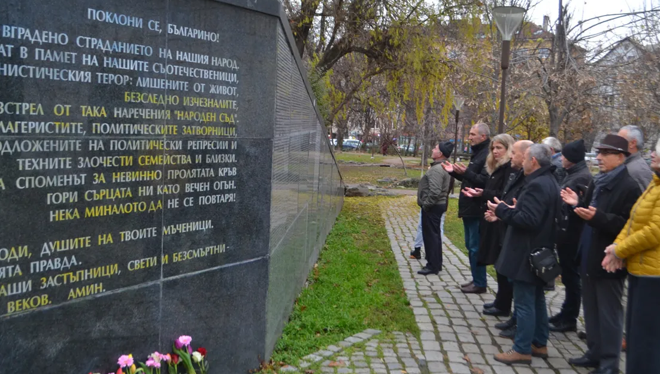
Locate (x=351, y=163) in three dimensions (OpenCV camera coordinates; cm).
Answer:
(159, -175, 4293)

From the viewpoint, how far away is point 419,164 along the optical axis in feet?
150

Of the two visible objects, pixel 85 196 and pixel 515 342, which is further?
pixel 515 342

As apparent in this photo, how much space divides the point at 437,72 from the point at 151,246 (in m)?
11.8

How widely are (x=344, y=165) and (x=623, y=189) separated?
3592 centimetres

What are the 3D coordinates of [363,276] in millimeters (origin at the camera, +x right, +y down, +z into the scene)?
(441, 1174, 7690)

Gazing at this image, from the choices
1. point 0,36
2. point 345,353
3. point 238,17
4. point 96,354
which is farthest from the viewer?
point 345,353

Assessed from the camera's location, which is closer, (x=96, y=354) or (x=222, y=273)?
(x=96, y=354)

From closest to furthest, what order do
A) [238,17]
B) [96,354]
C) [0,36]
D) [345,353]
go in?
1. [0,36]
2. [96,354]
3. [238,17]
4. [345,353]

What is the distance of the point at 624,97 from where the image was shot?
49.3 feet

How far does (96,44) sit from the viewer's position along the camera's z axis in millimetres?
3024

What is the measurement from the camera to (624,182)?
4577 mm

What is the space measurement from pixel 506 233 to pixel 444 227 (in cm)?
858

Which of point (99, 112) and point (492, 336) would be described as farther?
point (492, 336)

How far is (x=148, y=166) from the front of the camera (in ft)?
10.9

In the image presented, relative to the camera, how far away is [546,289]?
5612mm

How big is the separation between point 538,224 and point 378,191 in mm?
17186

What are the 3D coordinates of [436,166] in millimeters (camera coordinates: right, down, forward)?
(1416, -270, 7831)

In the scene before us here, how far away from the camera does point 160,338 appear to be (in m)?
3.53

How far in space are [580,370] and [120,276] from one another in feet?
12.1

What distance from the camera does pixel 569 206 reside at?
5533mm

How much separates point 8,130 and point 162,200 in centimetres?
97

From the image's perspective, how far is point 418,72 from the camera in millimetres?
13906
